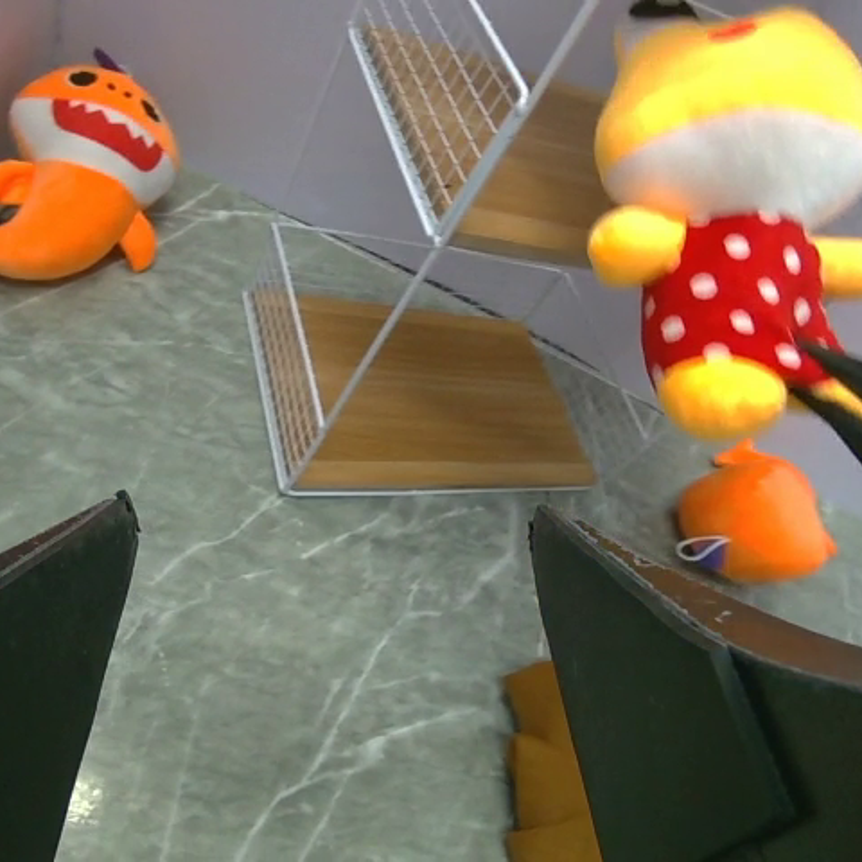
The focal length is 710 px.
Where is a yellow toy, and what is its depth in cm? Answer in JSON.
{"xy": [735, 139], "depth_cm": 25.3}
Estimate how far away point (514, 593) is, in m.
0.541
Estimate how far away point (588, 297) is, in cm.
70.7
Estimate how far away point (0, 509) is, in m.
0.421
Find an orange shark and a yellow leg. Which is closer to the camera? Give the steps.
Orange shark: at (97, 144), depth: about 51.1 cm
Yellow leg: at (719, 399), depth: about 24.8 cm
Compare the depths: 24.8 < 51.1
Closer: yellow leg
